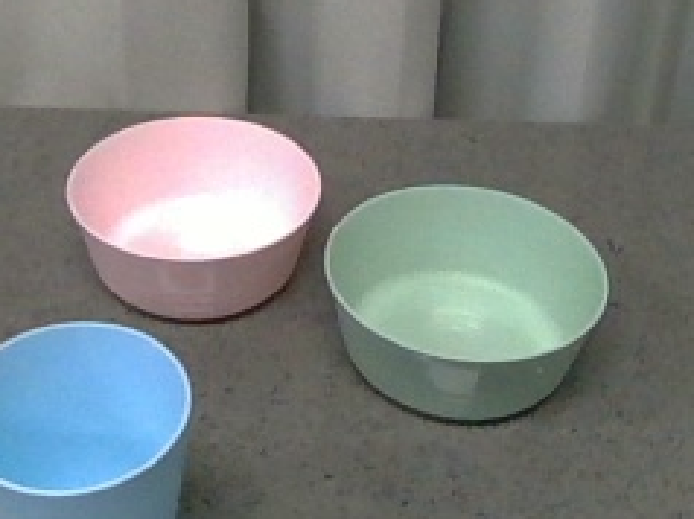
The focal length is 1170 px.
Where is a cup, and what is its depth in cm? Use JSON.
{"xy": [68, 424], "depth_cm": 41.7}
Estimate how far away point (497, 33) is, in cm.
71.1
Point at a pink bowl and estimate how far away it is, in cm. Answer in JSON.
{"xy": [190, 205], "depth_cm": 60.9}
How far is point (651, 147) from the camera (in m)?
0.680
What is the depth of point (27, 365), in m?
0.400
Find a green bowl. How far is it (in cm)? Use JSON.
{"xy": [470, 293], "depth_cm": 54.6}
